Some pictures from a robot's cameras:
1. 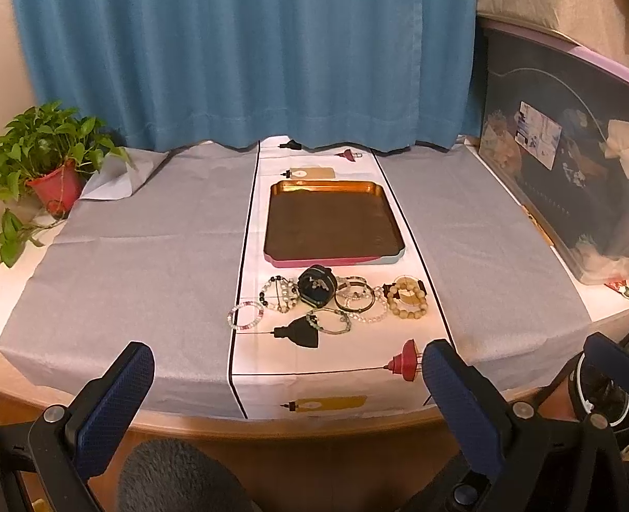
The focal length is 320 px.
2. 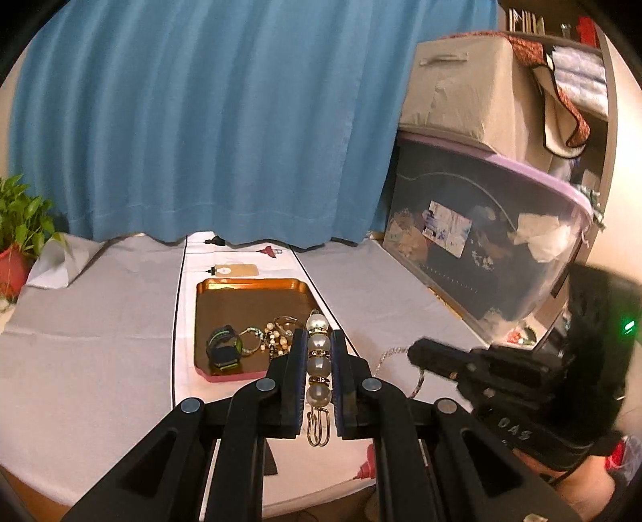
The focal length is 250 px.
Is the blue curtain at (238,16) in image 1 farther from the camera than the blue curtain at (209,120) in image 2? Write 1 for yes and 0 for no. 1
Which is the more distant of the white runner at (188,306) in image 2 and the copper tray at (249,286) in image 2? The copper tray.
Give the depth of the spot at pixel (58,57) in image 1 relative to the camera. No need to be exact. 54 cm.
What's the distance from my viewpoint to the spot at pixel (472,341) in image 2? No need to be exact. 52 cm.
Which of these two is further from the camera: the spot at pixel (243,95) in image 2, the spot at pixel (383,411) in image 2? The spot at pixel (243,95) in image 2.
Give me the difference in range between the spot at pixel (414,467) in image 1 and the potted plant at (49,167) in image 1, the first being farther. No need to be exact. 15 cm.
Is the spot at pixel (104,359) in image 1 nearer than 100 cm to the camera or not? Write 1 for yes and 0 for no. 1
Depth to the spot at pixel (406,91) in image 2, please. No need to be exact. 58 cm.
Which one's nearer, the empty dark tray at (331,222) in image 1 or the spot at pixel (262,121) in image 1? The empty dark tray at (331,222) in image 1.
